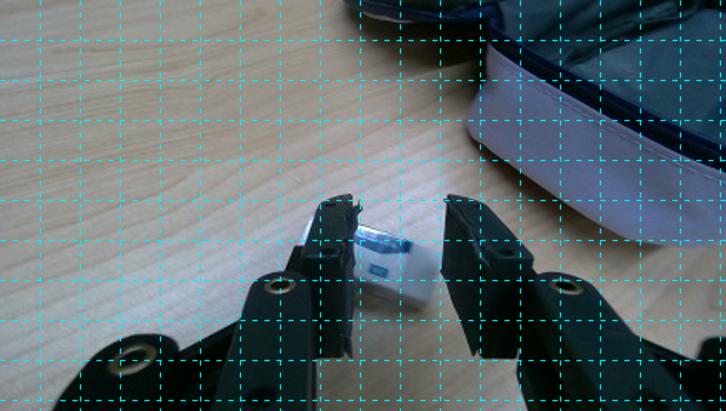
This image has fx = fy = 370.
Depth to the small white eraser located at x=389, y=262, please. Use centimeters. Roughly 11 cm
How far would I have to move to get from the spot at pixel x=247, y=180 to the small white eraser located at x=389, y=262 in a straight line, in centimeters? Roughly 6 cm
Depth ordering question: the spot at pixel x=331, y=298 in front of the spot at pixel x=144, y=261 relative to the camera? Yes
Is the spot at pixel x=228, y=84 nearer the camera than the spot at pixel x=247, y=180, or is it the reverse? The spot at pixel x=247, y=180
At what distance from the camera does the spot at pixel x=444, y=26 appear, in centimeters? Roughly 20 cm
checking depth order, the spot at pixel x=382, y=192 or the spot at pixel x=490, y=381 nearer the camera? The spot at pixel x=490, y=381
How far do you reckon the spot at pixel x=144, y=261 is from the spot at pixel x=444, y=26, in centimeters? Roughly 19 cm
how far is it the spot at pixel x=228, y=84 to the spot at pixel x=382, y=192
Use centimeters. Roughly 9 cm
